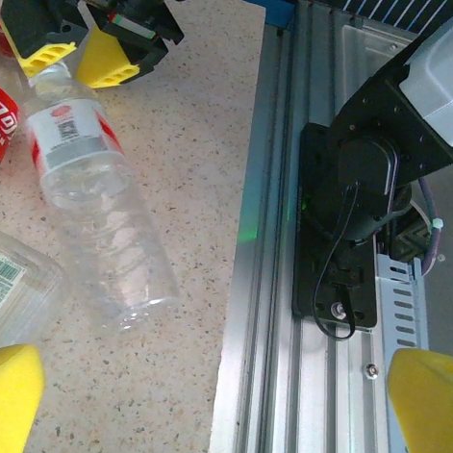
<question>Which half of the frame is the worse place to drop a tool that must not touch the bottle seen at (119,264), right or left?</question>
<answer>left</answer>
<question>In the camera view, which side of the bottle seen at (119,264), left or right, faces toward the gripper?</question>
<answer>right</answer>
